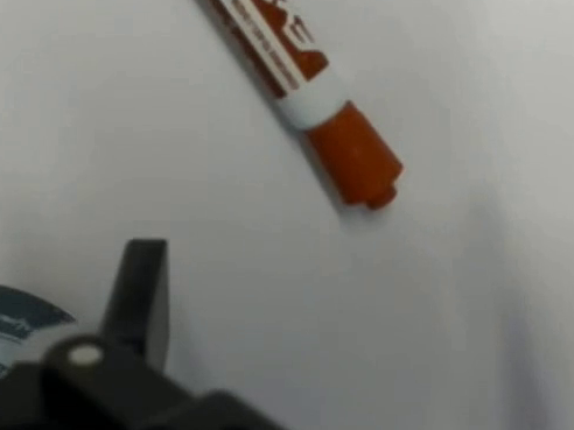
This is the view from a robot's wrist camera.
Prompt: Find the real distance, not the image one, between the spot at [53, 364] and the spot at [564, 429]. A rough figure will do.
Response: It comes to 191mm.

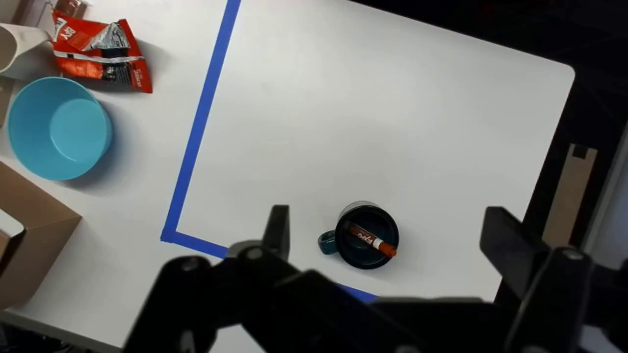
Prompt: Find the real distance, not the image one, between the spot at [295, 36] and the spot at [310, 141]. A rough figure will do.
Response: It comes to 190mm.

